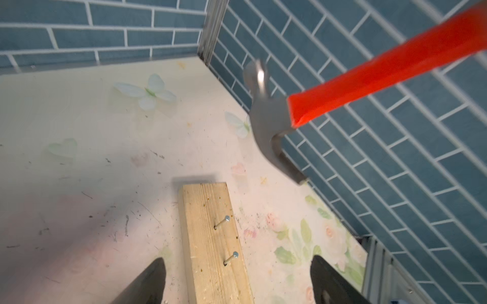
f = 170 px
On the wrist cam picture, the wooden block @ (217, 283) is away from where the fingers aim, vertically, by 157 millimetres down.
Measured left/right from the fingertips, the nail @ (227, 217) sits 17 millimetres to the left.
The wooden block @ (217, 283) lies to the gripper's left.
